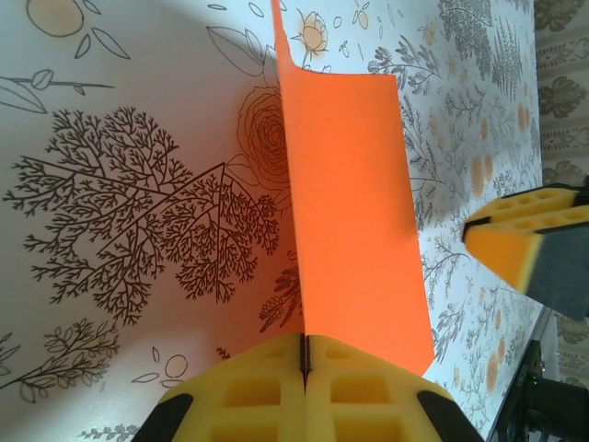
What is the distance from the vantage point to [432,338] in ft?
0.82

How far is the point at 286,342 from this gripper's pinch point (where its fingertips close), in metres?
0.01

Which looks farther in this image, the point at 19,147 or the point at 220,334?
the point at 220,334

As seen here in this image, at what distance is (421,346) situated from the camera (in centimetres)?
23.7

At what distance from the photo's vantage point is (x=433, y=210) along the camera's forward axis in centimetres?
25.8

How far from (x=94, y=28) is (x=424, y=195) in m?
0.21

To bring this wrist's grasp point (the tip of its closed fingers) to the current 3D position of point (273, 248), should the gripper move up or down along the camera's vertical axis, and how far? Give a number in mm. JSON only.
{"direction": "up", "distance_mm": 24}

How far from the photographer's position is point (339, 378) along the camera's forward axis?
0.07 metres

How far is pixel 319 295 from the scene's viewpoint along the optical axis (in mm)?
155

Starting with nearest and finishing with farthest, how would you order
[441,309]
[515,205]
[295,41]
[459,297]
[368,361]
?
1. [368,361]
2. [295,41]
3. [515,205]
4. [441,309]
5. [459,297]

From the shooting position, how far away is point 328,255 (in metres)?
0.16

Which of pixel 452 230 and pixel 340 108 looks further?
pixel 452 230

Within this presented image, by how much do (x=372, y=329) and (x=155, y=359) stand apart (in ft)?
0.39

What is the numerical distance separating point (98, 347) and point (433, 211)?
22.6 centimetres

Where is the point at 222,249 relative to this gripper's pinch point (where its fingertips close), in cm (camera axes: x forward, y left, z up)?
(3.1, 2.8, 2.5)

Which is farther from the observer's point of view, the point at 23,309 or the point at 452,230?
the point at 452,230

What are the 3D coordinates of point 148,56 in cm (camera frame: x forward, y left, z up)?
(10.5, 4.4, 4.9)

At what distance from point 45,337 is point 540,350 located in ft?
2.04

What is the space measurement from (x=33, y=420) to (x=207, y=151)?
8.6 cm

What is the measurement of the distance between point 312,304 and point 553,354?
0.71 m

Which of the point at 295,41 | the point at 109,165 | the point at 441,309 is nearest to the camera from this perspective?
the point at 109,165

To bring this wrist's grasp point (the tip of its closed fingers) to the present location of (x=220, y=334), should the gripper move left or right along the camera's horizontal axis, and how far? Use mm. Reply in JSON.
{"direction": "left", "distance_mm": 28}

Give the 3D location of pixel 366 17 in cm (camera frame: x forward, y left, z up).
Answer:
(19.4, -3.8, 11.1)

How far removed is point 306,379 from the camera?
0.07 metres

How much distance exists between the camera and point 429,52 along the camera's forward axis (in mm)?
256

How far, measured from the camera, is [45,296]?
0.283 feet

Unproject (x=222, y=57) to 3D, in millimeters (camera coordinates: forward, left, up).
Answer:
(125, 26, 57)
